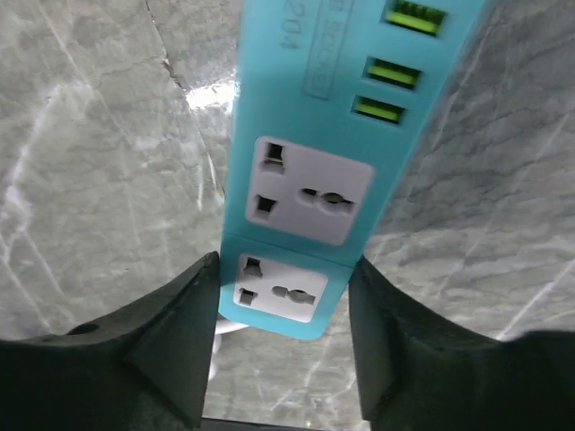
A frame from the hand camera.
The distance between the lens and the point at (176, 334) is 9 cm.
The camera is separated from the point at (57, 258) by 22 cm.
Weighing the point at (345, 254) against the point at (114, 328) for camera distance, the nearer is the point at (114, 328).
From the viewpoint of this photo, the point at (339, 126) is 10 cm away.
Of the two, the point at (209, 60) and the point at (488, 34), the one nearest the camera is the point at (488, 34).
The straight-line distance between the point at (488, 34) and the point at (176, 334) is 12 cm.
